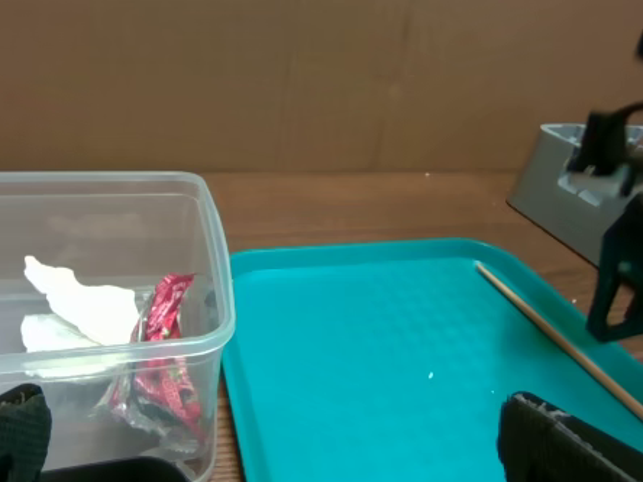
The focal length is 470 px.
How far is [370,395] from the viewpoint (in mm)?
316

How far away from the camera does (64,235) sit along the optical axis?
32.3cm

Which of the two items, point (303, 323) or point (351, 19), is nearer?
point (303, 323)

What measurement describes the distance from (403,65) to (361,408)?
44.4 cm

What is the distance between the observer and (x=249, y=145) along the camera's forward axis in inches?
23.40

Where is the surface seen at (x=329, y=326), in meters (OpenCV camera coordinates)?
(0.005, 0.067, 0.371)

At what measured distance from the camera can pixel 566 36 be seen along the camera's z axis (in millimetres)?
641

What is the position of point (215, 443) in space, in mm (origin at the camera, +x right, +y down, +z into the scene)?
(-56, 106, 241)

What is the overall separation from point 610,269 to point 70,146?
0.54m

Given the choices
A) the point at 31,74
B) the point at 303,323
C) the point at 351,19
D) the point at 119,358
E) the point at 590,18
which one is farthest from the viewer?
the point at 590,18

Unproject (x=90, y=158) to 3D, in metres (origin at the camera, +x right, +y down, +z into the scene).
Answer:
(-0.279, -0.100, 0.543)

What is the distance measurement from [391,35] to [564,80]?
0.889 ft

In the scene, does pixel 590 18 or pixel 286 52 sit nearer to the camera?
pixel 286 52

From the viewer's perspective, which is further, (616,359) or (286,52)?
(286,52)

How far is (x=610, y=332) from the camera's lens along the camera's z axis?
12.53 inches

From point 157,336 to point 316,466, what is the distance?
12.1cm

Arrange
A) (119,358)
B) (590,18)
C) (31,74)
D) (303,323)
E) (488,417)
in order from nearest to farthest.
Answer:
(119,358) → (488,417) → (303,323) → (31,74) → (590,18)

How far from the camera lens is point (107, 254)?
341mm

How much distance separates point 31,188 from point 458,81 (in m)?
0.53

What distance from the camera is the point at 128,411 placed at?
19.9cm

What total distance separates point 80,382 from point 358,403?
18.2 cm

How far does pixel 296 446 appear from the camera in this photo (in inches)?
10.81

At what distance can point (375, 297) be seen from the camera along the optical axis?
411 mm
